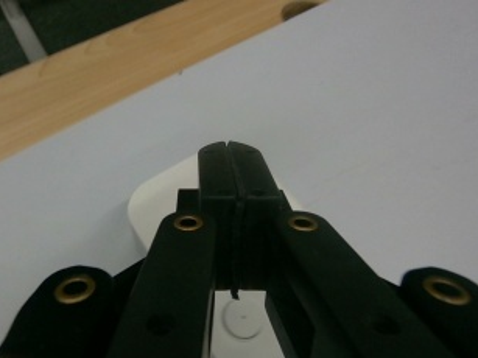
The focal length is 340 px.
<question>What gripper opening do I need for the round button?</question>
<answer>15 millimetres</answer>
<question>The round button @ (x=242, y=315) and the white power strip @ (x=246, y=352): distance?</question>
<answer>13 millimetres</answer>
